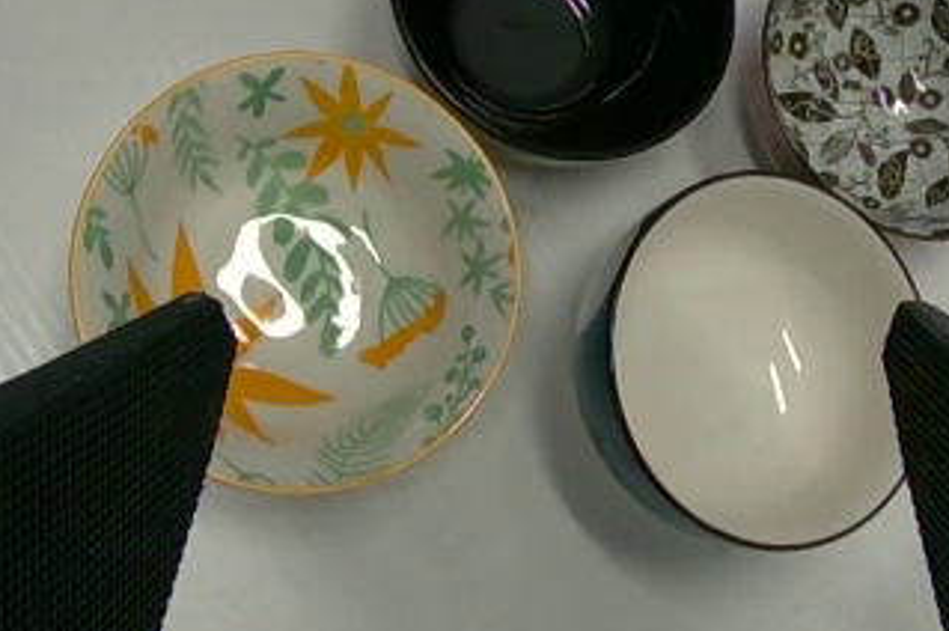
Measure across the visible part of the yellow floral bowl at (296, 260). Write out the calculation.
Physical size ~ 12.1 cm
Opposite edges: (146, 106), (460, 427)
Size in pixels = sqrt((460 - 146)**2 + (427 - 106)**2) = 449 px
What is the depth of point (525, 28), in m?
0.40
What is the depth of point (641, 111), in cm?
37.6
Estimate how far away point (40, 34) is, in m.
0.36
